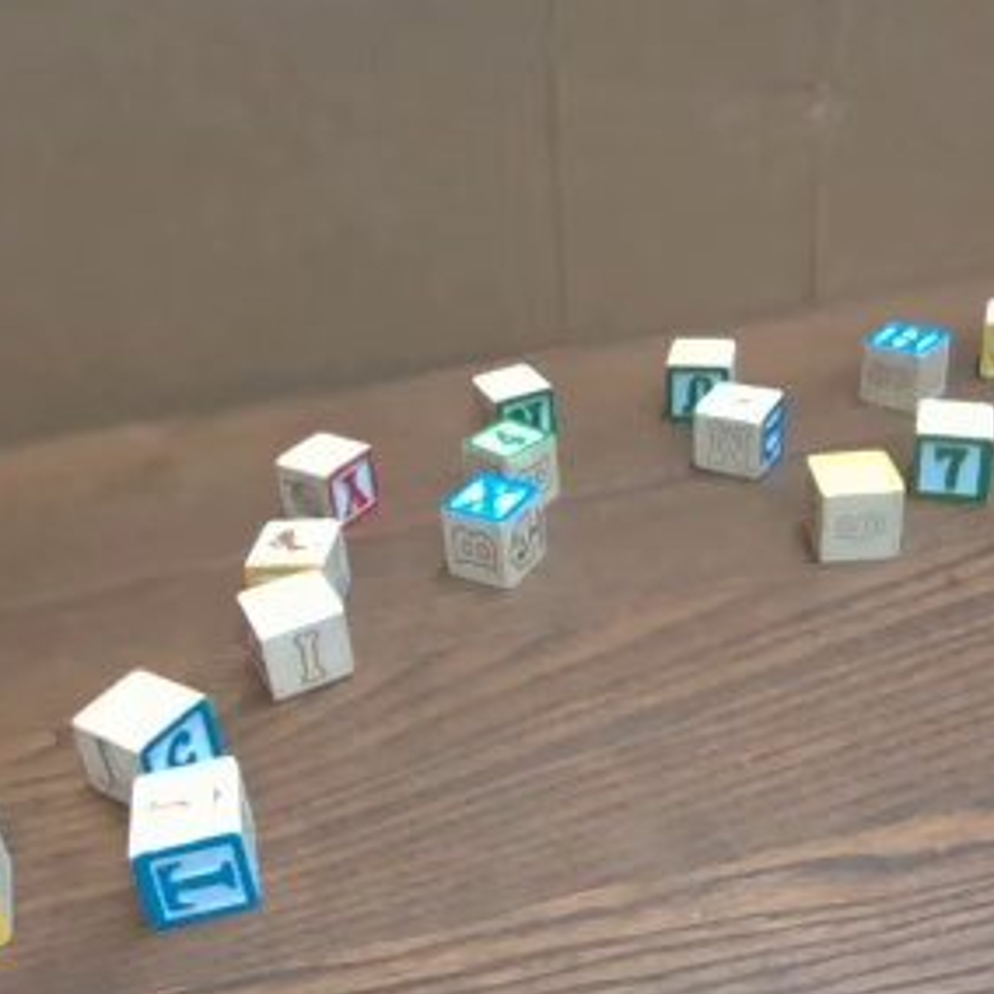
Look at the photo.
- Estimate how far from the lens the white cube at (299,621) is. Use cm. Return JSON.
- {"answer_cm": 38}
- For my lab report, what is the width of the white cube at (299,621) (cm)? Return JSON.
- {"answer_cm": 3}
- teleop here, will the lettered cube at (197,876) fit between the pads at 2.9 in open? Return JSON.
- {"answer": true}
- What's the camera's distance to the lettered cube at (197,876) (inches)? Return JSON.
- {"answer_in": 12}
